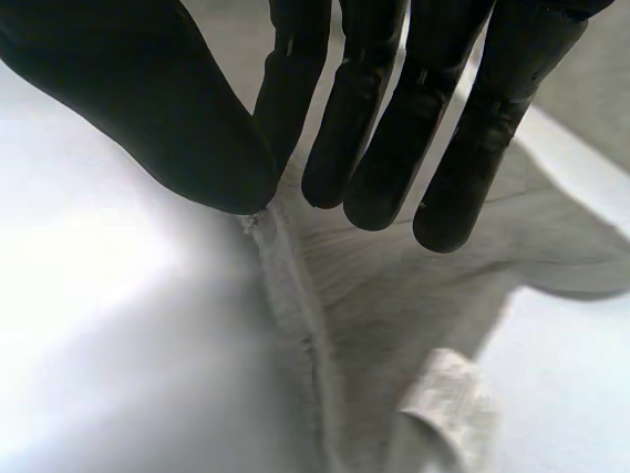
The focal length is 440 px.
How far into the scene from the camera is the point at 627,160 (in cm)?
57.5

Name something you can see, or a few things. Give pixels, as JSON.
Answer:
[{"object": "small white label", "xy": [450, 404]}]

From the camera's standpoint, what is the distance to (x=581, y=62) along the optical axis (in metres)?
0.59

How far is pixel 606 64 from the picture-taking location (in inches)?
22.37

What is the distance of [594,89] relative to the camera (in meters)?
0.58

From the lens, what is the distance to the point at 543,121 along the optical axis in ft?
1.96

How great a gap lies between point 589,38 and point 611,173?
0.18m

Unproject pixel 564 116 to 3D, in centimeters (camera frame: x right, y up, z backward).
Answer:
(35.1, 16.9, -61.6)

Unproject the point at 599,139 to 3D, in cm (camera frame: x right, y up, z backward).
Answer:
(38.5, 13.2, -59.2)

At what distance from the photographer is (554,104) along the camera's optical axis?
2.036 feet

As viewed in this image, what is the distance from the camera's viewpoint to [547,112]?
629 mm

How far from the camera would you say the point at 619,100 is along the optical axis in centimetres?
56.7

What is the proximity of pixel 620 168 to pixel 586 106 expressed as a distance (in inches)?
3.74
